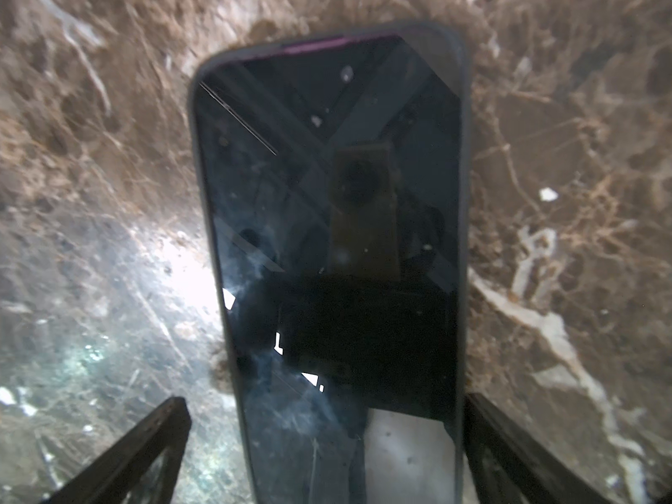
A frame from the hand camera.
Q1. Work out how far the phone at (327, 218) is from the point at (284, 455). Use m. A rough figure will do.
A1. Close to 0.09 m.

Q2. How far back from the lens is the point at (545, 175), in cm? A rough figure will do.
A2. 8 cm from the camera.

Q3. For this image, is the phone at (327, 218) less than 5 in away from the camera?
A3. yes

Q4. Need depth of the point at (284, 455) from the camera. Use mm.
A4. Around 110 mm.

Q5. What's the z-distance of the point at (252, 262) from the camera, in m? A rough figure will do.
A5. I'd estimate 0.09 m.

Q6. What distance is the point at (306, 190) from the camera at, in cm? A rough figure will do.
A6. Roughly 9 cm from the viewpoint.

